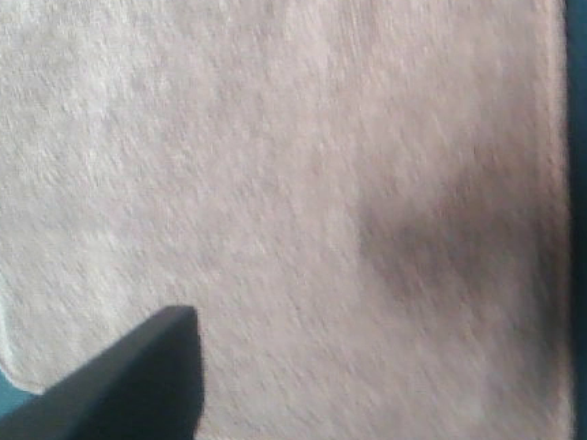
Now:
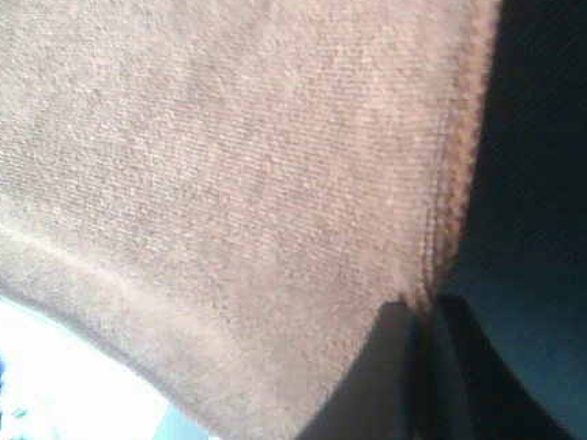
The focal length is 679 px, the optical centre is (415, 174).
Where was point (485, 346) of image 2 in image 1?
on the gripper
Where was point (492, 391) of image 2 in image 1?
on the gripper
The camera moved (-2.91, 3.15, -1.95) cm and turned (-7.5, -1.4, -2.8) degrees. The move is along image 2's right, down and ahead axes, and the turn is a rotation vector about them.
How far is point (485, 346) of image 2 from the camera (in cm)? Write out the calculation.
In image 1: it moves with the camera, so can't triangulate
Depth by eye ≈ 9.8 cm
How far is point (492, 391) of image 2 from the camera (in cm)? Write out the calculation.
In image 1: it moves with the camera, so can't triangulate
Depth by eye ≈ 8.6 cm
